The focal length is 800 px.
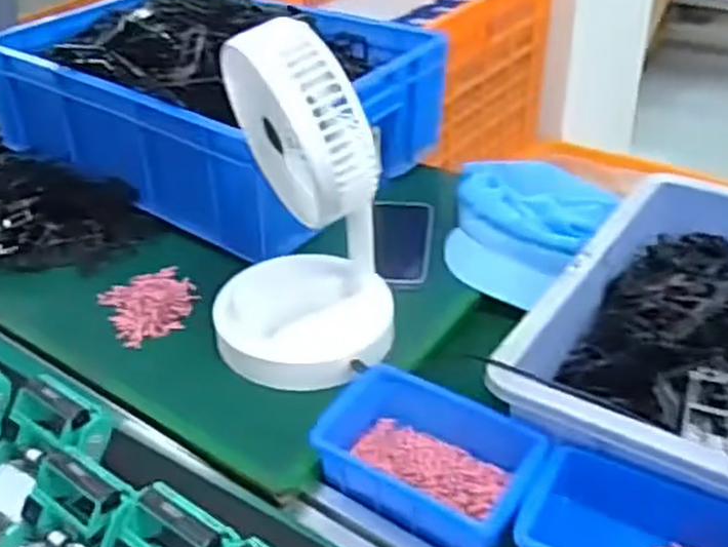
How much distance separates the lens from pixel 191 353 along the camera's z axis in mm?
710

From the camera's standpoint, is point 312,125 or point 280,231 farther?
point 280,231

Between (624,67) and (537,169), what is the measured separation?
1.48 metres

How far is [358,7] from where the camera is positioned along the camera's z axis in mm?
1589

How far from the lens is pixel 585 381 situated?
65.2cm

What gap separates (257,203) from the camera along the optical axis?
0.74 m

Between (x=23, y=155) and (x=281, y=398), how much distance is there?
1.707 ft

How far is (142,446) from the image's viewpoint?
0.61m

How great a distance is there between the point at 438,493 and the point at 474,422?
62mm

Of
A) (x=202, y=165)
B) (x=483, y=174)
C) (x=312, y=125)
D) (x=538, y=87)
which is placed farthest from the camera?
(x=538, y=87)

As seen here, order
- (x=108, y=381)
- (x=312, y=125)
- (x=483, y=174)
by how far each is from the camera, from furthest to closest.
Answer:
(x=483, y=174)
(x=108, y=381)
(x=312, y=125)

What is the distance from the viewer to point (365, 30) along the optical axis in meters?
0.97

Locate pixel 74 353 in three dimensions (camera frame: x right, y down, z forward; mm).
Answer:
(-259, 72, 700)

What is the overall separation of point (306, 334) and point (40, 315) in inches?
10.31

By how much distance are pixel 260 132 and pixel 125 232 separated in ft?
0.95

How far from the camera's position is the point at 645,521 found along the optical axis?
23.23 inches

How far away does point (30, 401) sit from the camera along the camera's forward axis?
58.8cm

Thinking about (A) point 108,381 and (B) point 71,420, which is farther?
(A) point 108,381

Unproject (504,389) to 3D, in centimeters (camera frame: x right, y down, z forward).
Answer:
(9.9, 8.2, 59.5)

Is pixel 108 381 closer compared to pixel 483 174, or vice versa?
pixel 108 381

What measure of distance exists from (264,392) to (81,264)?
10.99 inches

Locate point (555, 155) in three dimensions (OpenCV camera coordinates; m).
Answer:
(0.414, -0.260, 1.802)

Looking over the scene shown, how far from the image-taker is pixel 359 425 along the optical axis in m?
0.62
